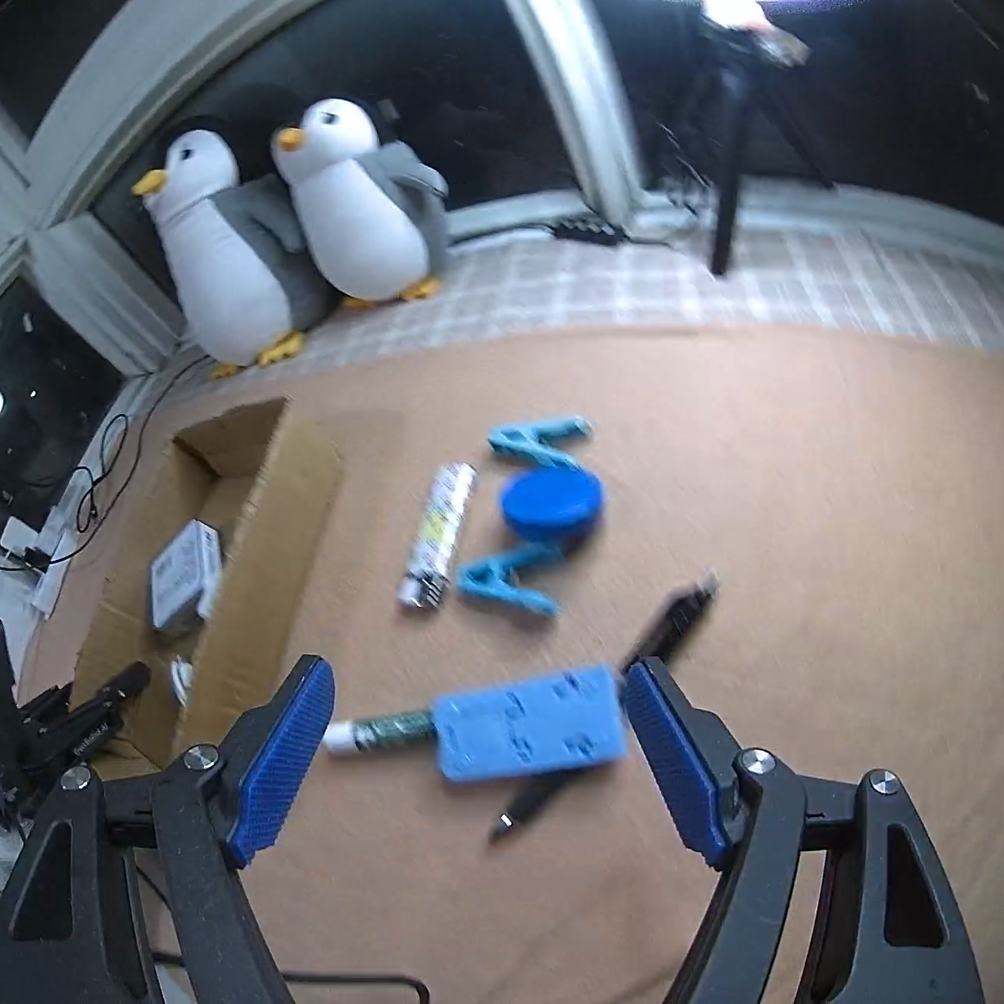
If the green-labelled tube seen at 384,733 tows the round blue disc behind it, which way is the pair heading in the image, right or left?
left
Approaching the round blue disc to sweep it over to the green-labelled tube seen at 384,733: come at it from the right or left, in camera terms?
right
